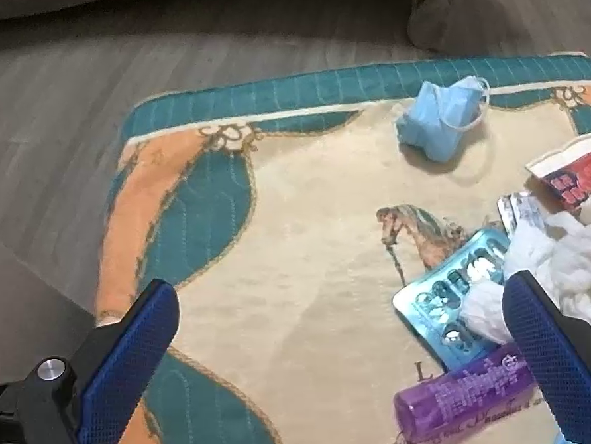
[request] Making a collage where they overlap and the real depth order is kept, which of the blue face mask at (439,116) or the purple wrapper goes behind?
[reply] The blue face mask
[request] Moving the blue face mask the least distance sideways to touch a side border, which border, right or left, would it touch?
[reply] Right
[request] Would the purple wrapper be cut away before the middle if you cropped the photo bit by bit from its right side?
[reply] Yes
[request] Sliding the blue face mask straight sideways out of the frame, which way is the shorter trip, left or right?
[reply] Right
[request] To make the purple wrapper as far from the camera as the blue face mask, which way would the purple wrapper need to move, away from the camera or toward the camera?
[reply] Away from the camera
